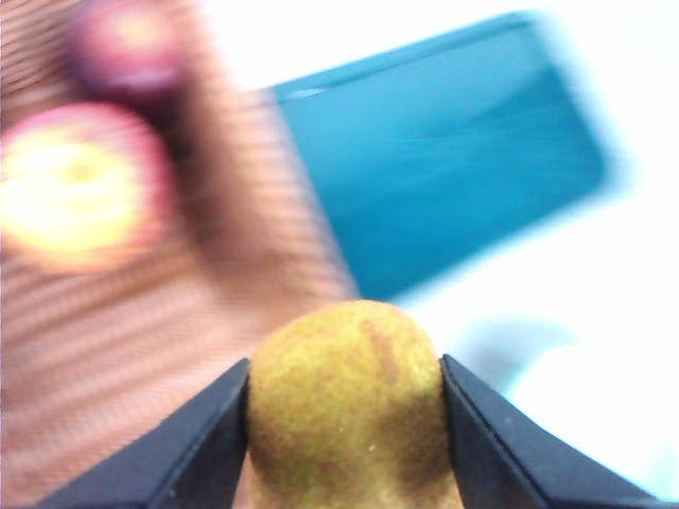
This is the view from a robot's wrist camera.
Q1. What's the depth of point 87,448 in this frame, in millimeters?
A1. roughly 241 millimeters

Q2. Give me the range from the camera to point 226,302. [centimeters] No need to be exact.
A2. roughly 27 centimeters

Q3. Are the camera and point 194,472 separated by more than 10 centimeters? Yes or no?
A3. no

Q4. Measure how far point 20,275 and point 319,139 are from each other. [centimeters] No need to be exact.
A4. roughly 19 centimeters

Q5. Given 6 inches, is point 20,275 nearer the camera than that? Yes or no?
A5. no

